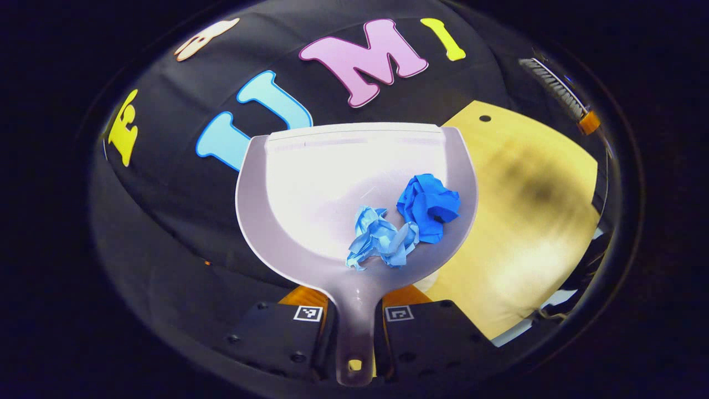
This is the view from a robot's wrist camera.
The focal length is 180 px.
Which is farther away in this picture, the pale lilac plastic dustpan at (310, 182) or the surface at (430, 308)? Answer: the pale lilac plastic dustpan at (310, 182)
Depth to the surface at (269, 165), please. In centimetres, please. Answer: 13.2 centimetres
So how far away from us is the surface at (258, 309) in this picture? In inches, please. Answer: 2.5 inches
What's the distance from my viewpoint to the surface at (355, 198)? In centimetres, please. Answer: 13.1 centimetres
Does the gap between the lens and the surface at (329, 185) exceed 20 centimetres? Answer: no
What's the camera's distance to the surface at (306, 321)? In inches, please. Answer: 2.4 inches
